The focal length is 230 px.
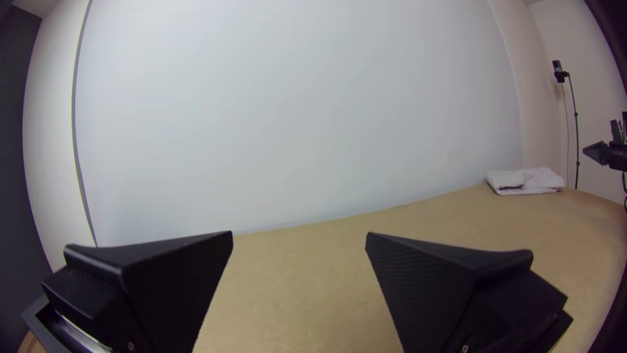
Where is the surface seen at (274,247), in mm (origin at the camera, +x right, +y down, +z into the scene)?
(-53, 147, 468)

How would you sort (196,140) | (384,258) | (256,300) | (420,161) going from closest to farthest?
(384,258) → (256,300) → (196,140) → (420,161)

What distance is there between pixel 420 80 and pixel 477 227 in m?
0.461

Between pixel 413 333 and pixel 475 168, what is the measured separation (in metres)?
0.847

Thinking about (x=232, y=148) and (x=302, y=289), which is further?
(x=232, y=148)

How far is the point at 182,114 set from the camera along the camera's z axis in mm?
516

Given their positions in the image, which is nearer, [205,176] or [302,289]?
[302,289]

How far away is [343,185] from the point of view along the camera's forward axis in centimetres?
59.0

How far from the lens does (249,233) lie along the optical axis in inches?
22.69

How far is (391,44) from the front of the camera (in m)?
0.550

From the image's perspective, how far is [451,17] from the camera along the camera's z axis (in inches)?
21.28

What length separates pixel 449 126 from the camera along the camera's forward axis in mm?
609

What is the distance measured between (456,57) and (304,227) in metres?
0.781

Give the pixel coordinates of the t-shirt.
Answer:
(526, 180)

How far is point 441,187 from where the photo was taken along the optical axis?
0.632 m

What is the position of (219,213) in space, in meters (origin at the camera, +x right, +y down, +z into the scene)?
(-0.208, 0.090, 0.560)

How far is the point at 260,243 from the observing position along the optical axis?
496mm

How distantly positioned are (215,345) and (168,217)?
1.444 feet
